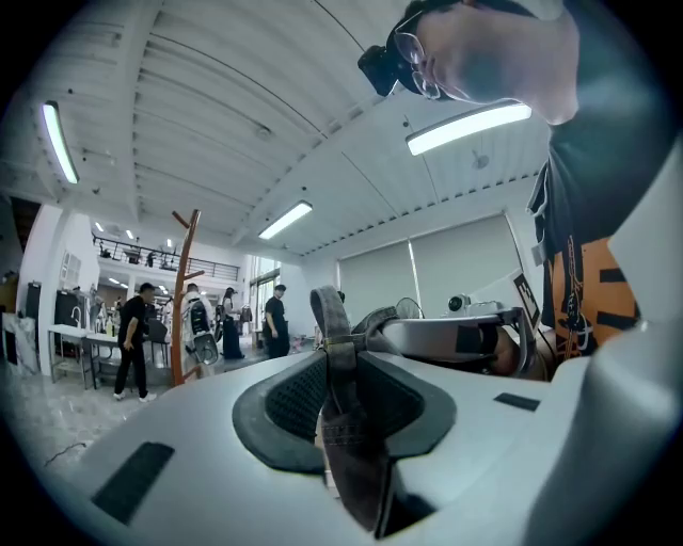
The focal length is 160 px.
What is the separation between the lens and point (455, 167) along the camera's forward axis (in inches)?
65.53

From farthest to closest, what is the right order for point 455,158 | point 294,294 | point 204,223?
point 294,294, point 204,223, point 455,158

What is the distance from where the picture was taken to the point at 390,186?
2.094 m

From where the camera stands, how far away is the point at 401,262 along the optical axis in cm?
304.3

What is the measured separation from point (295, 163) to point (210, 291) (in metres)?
6.645

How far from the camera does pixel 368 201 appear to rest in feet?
7.926

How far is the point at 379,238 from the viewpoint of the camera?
320.6cm

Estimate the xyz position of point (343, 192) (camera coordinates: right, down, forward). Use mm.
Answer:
(-2, -1154, 2202)

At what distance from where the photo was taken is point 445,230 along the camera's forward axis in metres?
2.577

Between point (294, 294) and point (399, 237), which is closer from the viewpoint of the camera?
point (399, 237)

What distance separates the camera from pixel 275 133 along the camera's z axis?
48.49 inches

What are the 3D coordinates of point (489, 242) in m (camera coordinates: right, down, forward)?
(2.432, -0.484, 2.119)

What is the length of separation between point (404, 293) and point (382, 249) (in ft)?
3.393

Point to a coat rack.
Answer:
(178, 306)

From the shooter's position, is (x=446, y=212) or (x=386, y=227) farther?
(x=386, y=227)

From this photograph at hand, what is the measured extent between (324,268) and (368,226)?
5.028ft

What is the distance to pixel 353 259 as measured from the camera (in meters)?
3.708

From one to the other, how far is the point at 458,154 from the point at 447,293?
213.7 centimetres
